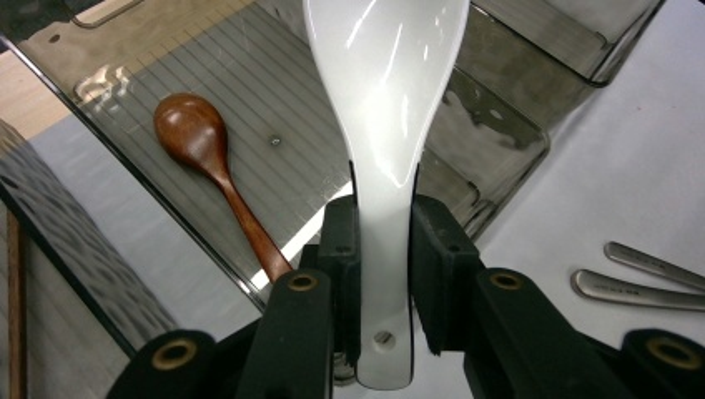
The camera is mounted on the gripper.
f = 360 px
At which pixel can you see the brown wooden spoon, and how far away, in metres? Not visible? Then just say "unknown".
=> (218, 170), 0.225 meters
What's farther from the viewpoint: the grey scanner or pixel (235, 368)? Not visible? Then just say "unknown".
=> unknown
Depth of the white spoon from the viewer? Not visible? Then just say "unknown".
=> I'd estimate 0.083 meters.
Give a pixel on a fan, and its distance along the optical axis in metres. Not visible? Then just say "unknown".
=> unknown
